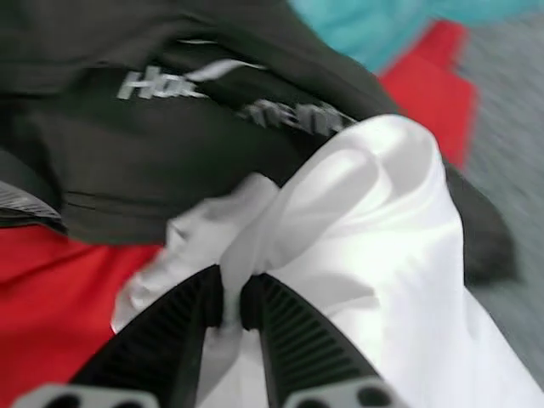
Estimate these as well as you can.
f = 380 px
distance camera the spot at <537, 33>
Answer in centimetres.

~25 cm

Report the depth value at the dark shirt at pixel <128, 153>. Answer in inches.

~7 in

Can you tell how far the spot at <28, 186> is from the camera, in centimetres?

~16 cm

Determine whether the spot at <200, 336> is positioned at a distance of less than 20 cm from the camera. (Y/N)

Y

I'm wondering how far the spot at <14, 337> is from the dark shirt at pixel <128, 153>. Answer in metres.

~0.10 m

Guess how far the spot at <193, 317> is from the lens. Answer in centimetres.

~10 cm

